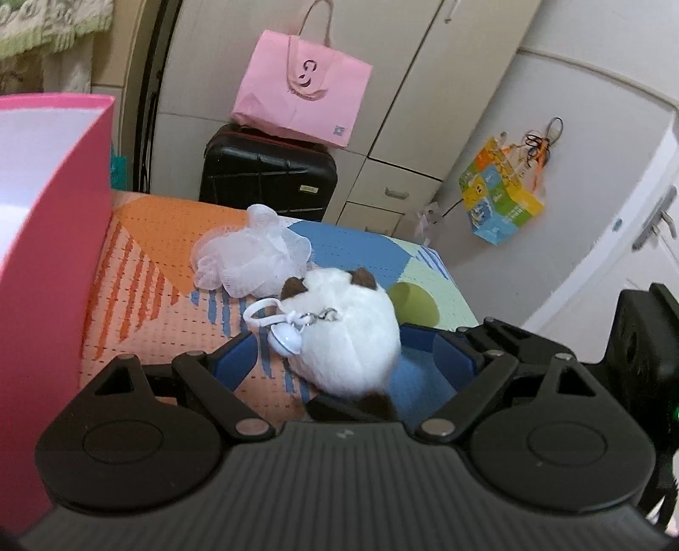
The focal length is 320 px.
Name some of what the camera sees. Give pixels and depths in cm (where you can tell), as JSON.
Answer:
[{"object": "plush", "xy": [348, 334], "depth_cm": 16.5}, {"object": "colourful bag", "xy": [501, 190], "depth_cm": 75.4}, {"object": "pink bag", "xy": [301, 85], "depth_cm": 70.7}, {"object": "black suitcase", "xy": [267, 169], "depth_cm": 73.8}, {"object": "pink box", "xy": [51, 237]}, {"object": "white mesh puff", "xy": [251, 258]}]

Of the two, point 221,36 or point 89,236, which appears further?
point 221,36

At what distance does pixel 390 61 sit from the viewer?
31.49 inches

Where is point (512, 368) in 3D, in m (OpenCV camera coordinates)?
(0.053, 0.033, 0.085)

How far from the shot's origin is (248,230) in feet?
0.710

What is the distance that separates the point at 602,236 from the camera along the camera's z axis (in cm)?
54.9

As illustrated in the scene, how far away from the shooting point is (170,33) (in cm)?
63.3

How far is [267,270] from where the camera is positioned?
202mm

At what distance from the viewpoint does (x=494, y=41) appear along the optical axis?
77.5cm

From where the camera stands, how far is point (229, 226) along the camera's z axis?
0.927ft

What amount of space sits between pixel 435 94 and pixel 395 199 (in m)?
0.428

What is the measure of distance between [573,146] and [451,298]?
675 millimetres

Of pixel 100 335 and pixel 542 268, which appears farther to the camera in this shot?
pixel 542 268

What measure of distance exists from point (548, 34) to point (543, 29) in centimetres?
4.2

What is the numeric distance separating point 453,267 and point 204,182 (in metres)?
0.826

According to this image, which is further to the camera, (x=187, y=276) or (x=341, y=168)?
(x=341, y=168)

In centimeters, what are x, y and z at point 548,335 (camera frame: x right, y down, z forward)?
(60.6, 21.7, 77.6)

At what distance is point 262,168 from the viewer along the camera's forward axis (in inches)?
28.91
